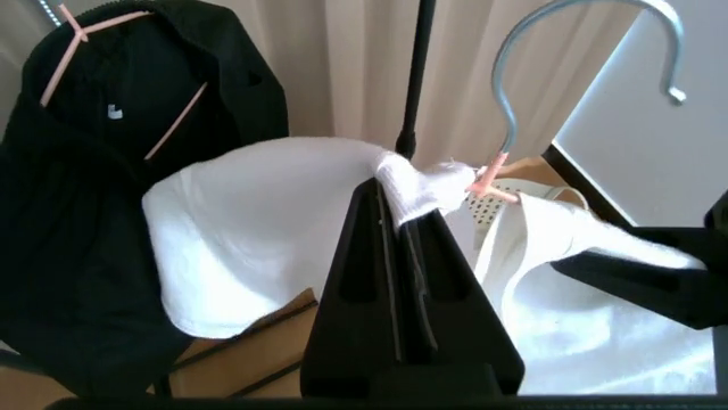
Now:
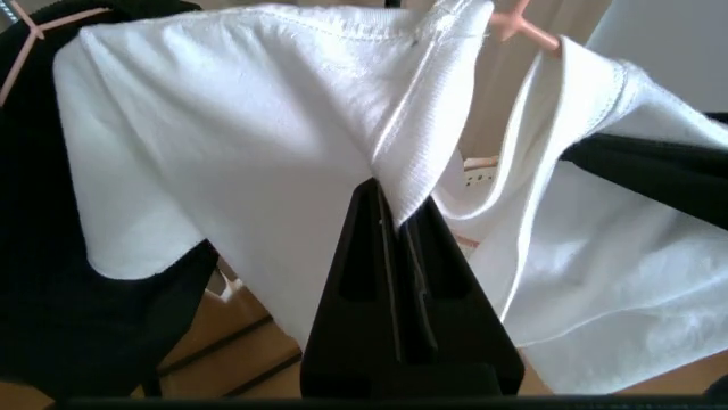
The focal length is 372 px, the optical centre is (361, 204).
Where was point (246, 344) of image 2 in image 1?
[255, 345]
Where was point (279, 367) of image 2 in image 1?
[287, 369]
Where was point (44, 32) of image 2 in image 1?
[88, 35]
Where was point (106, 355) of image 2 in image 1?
[126, 354]
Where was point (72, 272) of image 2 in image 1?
[99, 271]
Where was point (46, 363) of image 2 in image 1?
[70, 360]
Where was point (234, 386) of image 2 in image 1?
[242, 387]
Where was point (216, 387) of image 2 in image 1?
[224, 387]
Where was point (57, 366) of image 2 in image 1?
[80, 363]
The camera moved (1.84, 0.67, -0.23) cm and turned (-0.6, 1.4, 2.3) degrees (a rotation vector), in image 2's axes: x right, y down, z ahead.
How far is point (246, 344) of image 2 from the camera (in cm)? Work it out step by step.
Same point in image 1: (255, 345)
Lens distortion: small
With the camera's turn undone = (255, 345) rotated by (0.6, -1.4, -2.3) degrees = (251, 346)
Disparity in x = 251 - 246 = 5 px, too small to triangulate
Depth ~ 124.3 cm
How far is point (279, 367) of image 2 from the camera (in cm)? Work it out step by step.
Same point in image 1: (287, 369)
Lens distortion: small
With the camera's turn undone = (287, 369) rotated by (0.6, -1.4, -2.3) degrees = (284, 368)
Disparity in x = 284 - 279 = 5 px, too small to triangulate
Depth ~ 119.9 cm
